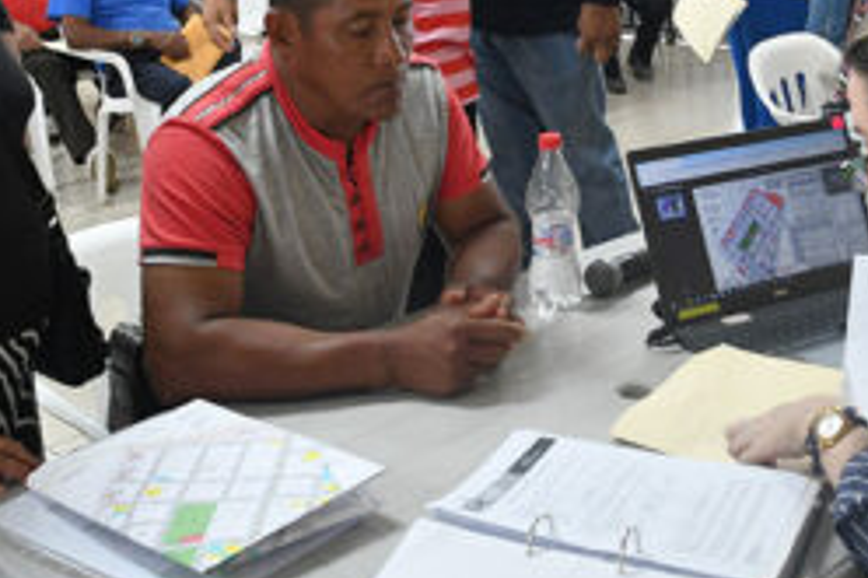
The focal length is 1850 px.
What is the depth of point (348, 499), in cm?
165.5
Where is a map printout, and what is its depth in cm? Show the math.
Position in the image: (201, 481)
Endpoints: (29, 485), (379, 471)
Size in pixels = √((379 − 29)² + (485 − 471)²) = 350 px
Physical size ≈ 31.5 cm
Distance = focal length × physical size ÷ size in pixels = 1850 × 31.5 ÷ 350 = 166.5 cm
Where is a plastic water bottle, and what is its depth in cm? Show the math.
Position in the image: (554, 232)
Endpoints: (551, 134), (554, 317)
Size in pixels = √((554 − 551)² + (317 − 134)²) = 183 px
Physical size ≈ 21.4 cm
Distance = focal length × physical size ÷ size in pixels = 1850 × 21.4 ÷ 183 = 216.3 cm
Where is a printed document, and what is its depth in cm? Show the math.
Position in the image: (638, 502)
Endpoints: (435, 502), (803, 527)
Size in pixels = √((803 − 435)² + (527 − 502)²) = 369 px
Physical size ≈ 32.5 cm
Distance = focal length × physical size ÷ size in pixels = 1850 × 32.5 ÷ 369 = 162.9 cm
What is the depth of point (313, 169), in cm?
204.4
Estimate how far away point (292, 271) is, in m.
2.034
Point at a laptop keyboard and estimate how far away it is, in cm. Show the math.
Position in the image: (775, 327)
Endpoints: (680, 341), (848, 310)
Size in pixels = √((848 − 680)² + (341 − 310)²) = 171 px
Physical size ≈ 19.1 cm
Distance = focal length × physical size ÷ size in pixels = 1850 × 19.1 ÷ 171 = 206.6 cm
